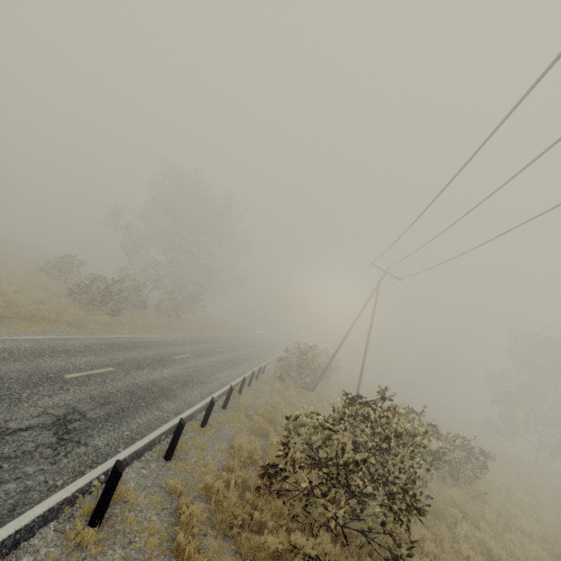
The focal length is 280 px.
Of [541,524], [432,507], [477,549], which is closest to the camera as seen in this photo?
[477,549]

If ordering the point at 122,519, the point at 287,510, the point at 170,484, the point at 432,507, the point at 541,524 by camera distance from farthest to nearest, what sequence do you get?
the point at 541,524 > the point at 432,507 > the point at 287,510 > the point at 170,484 > the point at 122,519

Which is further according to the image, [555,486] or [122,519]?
[555,486]

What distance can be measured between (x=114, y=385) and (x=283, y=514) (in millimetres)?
6883

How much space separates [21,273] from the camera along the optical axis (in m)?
23.0

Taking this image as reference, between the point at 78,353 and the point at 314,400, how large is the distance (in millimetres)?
14430

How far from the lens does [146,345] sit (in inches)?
651

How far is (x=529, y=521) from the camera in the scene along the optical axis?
12328mm

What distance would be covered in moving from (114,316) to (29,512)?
1982 cm

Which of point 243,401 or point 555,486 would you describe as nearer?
point 243,401

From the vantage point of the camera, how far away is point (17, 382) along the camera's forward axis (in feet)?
24.9

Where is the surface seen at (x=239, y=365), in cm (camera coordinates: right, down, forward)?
(-314, 653, 2164)

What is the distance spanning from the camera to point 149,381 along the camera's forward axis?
1130 cm

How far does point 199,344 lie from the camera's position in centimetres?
2300

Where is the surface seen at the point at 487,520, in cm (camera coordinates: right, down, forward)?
(773, 894, 1046)

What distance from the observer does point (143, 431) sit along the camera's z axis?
7.86m

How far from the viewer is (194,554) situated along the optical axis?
4844 millimetres

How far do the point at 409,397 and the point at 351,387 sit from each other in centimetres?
2414

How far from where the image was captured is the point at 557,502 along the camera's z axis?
1689 centimetres

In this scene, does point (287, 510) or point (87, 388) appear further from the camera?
point (87, 388)
